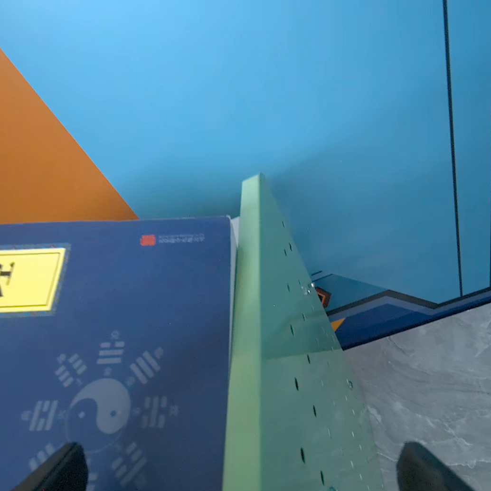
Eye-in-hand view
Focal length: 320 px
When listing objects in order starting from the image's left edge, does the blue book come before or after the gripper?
Before

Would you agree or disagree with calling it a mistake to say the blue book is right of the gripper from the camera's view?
Agree

